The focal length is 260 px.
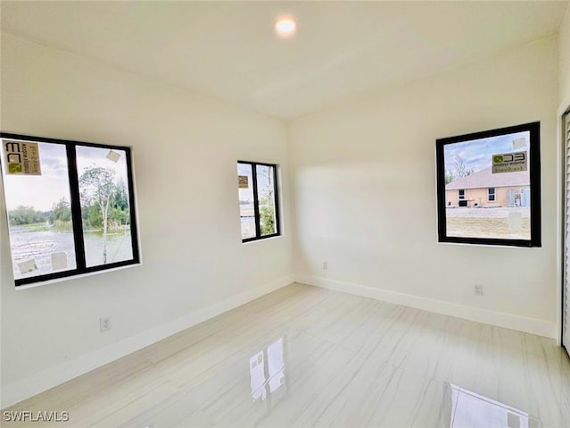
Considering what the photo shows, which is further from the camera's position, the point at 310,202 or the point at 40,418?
the point at 310,202

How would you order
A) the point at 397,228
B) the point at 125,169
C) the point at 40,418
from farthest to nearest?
the point at 397,228
the point at 125,169
the point at 40,418

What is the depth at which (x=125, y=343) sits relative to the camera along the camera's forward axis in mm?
2585

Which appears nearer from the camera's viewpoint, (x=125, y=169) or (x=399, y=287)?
(x=125, y=169)

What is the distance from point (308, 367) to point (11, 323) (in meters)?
2.34

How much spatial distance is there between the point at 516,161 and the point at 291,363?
2.95 meters

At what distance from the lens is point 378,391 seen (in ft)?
6.38

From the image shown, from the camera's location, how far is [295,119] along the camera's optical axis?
4356mm

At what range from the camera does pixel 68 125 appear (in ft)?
7.47

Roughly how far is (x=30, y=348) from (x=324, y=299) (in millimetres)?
3058

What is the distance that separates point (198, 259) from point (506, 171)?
11.5ft

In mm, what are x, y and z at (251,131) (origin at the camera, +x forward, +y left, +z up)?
(3884, 485, 1208)

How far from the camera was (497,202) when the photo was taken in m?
2.76

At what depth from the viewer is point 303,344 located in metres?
2.63

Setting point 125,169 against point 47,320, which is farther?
point 125,169

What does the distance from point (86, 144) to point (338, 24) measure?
2421 mm

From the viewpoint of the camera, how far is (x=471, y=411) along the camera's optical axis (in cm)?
172

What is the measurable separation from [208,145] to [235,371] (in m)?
2.51

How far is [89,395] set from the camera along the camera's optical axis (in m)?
2.05

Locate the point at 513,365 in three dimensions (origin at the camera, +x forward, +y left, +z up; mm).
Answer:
(2150, -1868, -1241)

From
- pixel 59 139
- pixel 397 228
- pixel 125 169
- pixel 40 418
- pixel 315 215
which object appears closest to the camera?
pixel 40 418

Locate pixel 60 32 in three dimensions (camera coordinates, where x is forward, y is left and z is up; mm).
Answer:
(2014, 1714, 1381)

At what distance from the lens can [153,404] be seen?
6.30 ft
